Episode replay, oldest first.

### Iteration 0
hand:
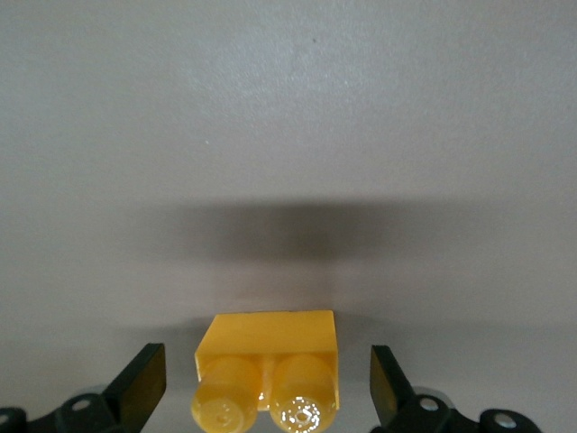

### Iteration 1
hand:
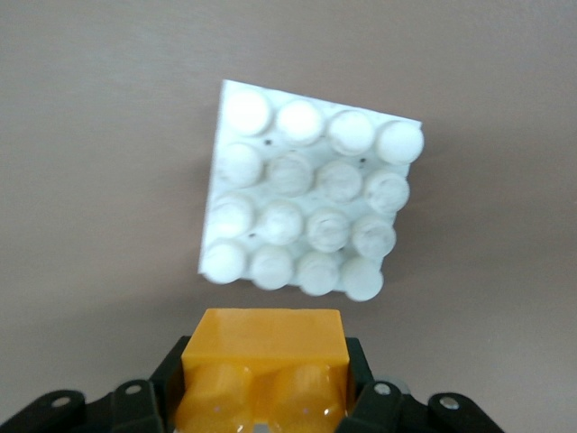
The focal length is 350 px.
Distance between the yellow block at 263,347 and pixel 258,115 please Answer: 13.5 cm
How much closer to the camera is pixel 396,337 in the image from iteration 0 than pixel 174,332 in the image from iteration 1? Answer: 7.8 cm
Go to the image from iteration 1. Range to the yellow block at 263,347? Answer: 13.3 cm
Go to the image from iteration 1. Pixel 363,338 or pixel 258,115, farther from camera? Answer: pixel 363,338
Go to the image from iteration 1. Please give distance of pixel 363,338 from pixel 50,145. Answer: 25.8 cm
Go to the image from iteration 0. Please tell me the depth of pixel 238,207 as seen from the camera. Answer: 17.3 cm
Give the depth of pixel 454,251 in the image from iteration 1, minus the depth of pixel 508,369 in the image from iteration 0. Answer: 7.8 cm
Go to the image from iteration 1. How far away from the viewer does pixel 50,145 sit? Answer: 21.3 cm
